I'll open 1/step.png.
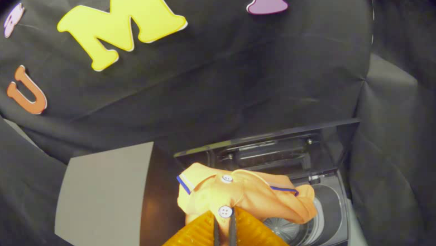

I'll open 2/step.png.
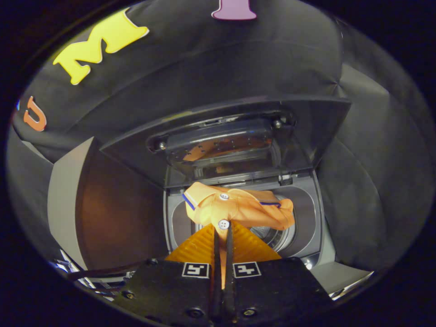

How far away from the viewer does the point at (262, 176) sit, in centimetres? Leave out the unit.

29.2

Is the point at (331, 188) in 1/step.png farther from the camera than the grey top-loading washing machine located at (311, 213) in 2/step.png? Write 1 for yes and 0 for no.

1

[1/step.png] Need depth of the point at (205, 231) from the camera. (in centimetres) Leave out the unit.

9.2

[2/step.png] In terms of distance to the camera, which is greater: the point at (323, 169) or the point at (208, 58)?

point at (323, 169)

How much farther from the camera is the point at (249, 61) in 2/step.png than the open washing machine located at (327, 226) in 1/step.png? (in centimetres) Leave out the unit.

7.3

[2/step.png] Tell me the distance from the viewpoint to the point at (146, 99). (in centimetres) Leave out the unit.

50.1

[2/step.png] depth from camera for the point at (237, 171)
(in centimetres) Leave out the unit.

27.9

